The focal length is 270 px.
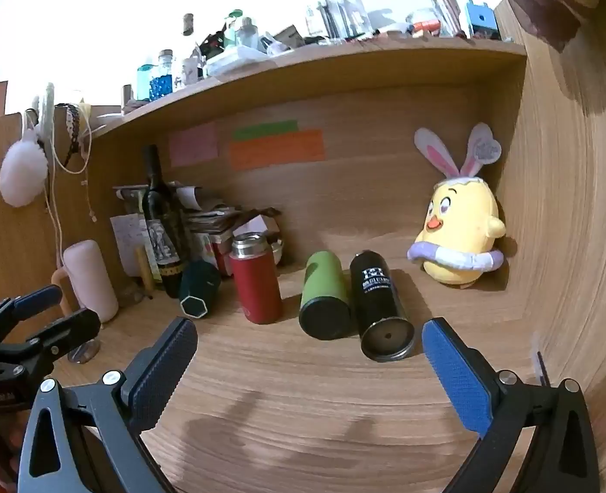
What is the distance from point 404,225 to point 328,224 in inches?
6.25

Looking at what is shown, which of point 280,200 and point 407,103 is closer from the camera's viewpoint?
point 407,103

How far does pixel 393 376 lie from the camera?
25.5cm

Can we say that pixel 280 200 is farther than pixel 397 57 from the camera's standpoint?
Yes

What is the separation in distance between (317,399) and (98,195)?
587mm

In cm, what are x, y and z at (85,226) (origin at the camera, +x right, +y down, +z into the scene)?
(-46.5, -4.2, 43.1)

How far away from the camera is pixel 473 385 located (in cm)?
6.3

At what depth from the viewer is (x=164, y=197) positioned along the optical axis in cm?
44.0

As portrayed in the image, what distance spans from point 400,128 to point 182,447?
1.904 ft

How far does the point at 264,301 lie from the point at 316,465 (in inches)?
9.39

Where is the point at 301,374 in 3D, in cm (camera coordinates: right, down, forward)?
(-0.3, 14.6, 28.1)

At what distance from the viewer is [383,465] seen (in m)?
0.157

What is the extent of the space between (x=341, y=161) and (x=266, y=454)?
0.490m

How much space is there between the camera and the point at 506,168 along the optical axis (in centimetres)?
32.3

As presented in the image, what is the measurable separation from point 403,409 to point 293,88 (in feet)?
1.539

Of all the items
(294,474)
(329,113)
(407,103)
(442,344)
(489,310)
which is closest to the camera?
(442,344)

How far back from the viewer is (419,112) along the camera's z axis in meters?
0.428

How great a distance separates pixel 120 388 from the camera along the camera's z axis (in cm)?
6.0

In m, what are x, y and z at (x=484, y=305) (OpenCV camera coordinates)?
(0.274, 0.090, 0.332)

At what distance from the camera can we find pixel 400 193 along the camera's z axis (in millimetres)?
499

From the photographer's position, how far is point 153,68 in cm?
34.4

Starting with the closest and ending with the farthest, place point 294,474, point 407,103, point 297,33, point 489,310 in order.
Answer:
1. point 294,474
2. point 297,33
3. point 489,310
4. point 407,103

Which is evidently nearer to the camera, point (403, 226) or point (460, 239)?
point (460, 239)
